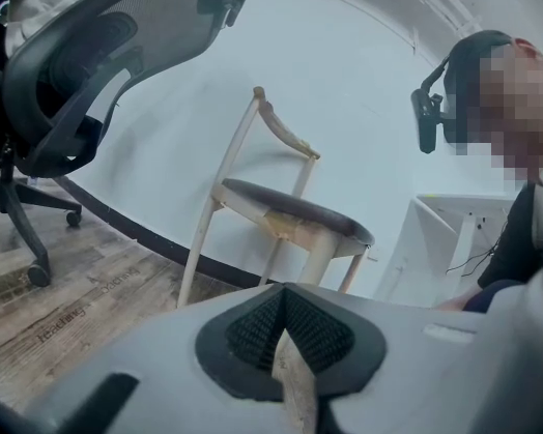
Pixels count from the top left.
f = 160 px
1. Looking at this photo, what's the depth of the point at (297, 276)? Give it in m. Use a full sentence.
Seen from the camera, the point at (297, 276) lies at a depth of 0.70 meters.
2. Work out how far the point at (162, 198) is from the camera's viewpoint. Give it in m. Use a full sentence.
The range from the camera to the point at (162, 198) is 0.61 meters.
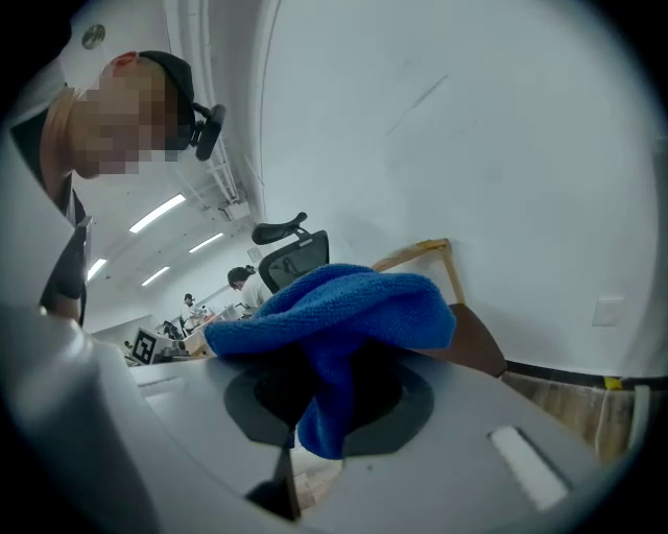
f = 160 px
3. Looking at this photo, what's the depth of the point at (201, 174)? Give it in m. Use a full sentence.
Seen from the camera, the point at (201, 174) lies at a depth of 2.46 meters.
4. Work out how far the point at (232, 209) is from the camera's viewpoint. Give it in m. Use a full sentence.
The range from the camera to the point at (232, 209) is 3.36 meters.
